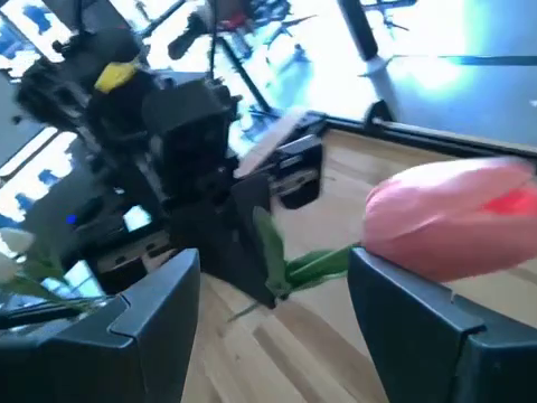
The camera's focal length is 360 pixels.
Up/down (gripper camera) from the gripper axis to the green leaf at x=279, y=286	down
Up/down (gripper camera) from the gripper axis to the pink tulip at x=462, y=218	up
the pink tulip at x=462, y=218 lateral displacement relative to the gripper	right 4.4 centimeters
